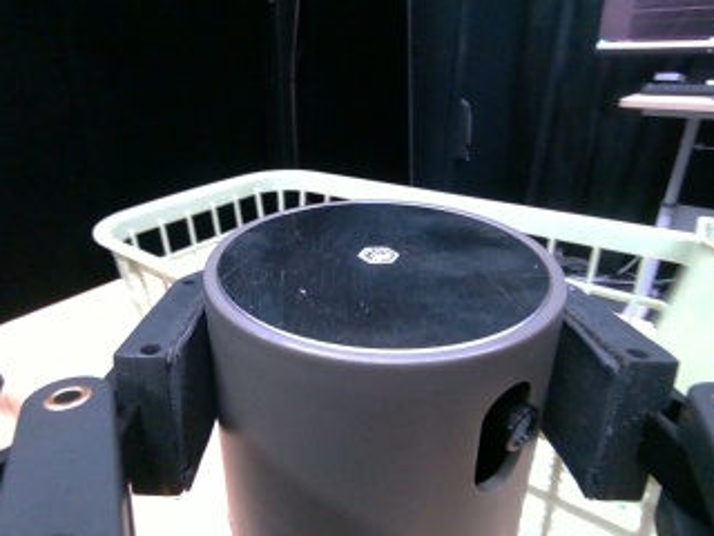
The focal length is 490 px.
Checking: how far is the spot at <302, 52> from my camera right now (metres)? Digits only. 1.49
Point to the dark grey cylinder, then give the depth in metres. <389, 336>, 0.07 meters
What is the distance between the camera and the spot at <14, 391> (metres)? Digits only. 0.41
